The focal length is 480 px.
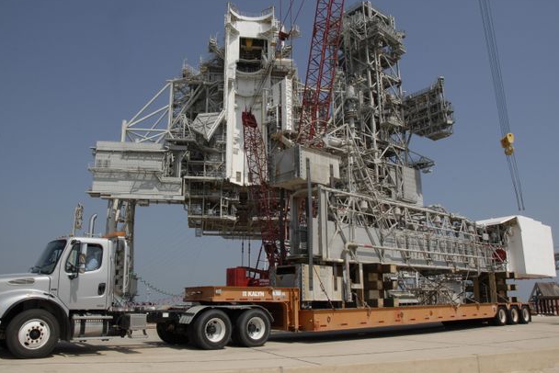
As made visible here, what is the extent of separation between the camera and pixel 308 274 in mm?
18599

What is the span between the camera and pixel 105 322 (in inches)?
539

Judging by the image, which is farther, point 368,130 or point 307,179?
point 368,130

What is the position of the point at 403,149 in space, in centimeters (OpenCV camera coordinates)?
(1459, -440, 5671)

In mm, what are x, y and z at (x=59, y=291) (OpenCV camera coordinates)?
(-6036, 2884, 13125)

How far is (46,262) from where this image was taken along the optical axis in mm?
13560

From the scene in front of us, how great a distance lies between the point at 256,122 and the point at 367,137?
43.4 feet

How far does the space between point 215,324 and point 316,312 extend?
413 centimetres

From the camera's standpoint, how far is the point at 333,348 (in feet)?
51.2

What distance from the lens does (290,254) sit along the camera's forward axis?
2039 centimetres

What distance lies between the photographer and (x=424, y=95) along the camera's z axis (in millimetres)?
55581

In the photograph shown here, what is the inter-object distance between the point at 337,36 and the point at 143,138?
2145 centimetres

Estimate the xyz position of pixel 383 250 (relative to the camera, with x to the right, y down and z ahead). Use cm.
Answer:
(478, 292, 2203)

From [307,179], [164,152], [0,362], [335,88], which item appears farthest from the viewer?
[335,88]

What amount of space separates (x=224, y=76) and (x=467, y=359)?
41.6 m

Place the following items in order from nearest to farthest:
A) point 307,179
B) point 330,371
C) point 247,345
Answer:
point 330,371, point 247,345, point 307,179

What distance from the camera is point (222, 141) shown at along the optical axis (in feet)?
153

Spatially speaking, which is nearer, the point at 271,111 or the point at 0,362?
the point at 0,362

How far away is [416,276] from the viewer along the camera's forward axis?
25.0m

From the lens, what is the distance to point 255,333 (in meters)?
16.0

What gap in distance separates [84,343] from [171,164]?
30.2 metres

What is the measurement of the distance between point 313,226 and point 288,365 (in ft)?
29.2

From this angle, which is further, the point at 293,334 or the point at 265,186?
the point at 265,186
